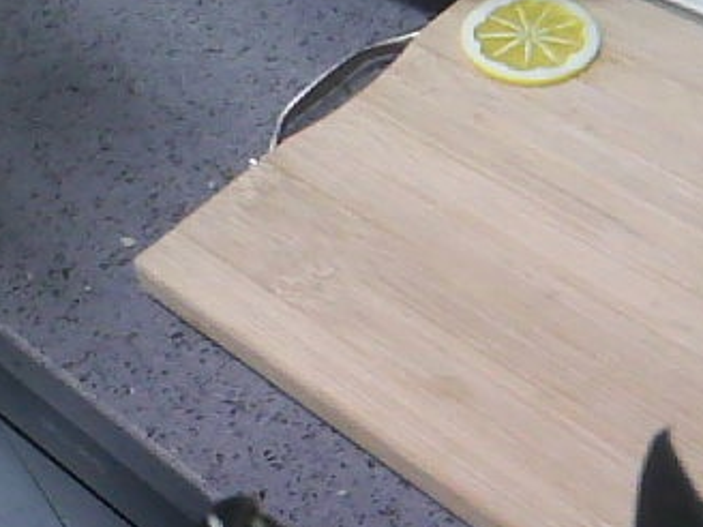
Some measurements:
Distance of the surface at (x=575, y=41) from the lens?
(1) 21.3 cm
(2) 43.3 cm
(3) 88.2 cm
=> (2) 43.3 cm
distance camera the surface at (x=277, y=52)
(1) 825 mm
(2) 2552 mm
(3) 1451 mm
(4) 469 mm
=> (4) 469 mm
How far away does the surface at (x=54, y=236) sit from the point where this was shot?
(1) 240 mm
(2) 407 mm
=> (2) 407 mm
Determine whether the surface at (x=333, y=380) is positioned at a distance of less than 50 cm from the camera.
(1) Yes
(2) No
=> (1) Yes
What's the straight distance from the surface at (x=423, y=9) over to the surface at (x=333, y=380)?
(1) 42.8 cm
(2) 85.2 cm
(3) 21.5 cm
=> (3) 21.5 cm
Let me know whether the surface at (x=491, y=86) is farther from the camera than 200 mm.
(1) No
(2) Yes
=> (2) Yes
